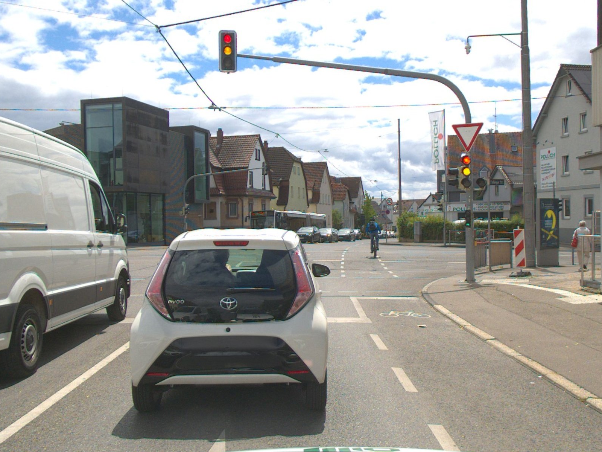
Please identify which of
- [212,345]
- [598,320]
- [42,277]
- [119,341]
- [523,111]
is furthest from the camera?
[523,111]

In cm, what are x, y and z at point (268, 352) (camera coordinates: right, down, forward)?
(-26, 94, 476)

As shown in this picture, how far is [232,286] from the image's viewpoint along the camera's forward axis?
15.8 feet

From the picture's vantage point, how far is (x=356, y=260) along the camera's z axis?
2593 cm

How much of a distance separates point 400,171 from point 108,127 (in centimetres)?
2756

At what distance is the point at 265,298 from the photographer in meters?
4.84

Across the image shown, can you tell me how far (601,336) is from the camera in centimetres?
794

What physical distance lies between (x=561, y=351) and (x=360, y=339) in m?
2.55

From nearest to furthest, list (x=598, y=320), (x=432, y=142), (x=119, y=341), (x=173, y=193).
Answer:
(x=119, y=341), (x=598, y=320), (x=173, y=193), (x=432, y=142)

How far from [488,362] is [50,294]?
4962 millimetres

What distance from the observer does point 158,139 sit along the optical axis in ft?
151

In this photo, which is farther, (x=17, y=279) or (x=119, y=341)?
(x=119, y=341)

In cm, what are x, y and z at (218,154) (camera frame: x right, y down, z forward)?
(-877, -719, 6494)

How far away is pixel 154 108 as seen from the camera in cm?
4546

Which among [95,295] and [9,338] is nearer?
[9,338]

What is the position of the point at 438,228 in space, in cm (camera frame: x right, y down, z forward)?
(1055, 22, 4631)

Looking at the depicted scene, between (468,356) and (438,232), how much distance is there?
4008 centimetres

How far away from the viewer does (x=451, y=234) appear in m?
46.0

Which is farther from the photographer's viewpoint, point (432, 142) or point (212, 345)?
point (432, 142)

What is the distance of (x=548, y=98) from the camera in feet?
154

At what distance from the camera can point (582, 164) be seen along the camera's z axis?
38.4 ft

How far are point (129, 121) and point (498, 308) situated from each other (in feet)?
118

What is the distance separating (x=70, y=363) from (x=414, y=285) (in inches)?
411
